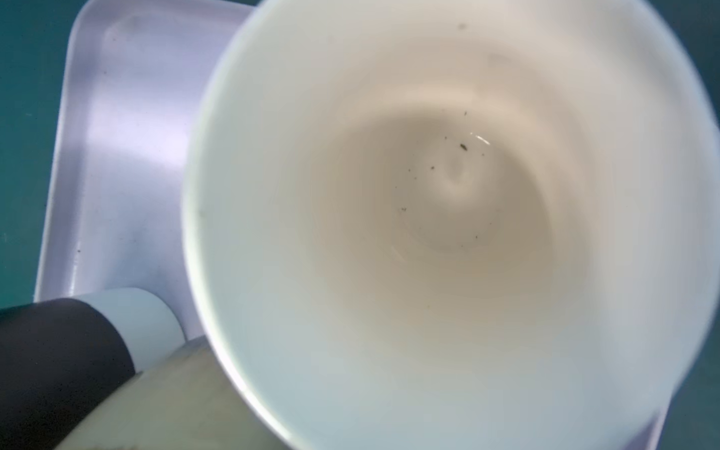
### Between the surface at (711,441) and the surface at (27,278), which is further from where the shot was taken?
The surface at (27,278)

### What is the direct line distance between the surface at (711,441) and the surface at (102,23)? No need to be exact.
13 in

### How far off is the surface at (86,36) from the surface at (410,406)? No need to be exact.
9 in

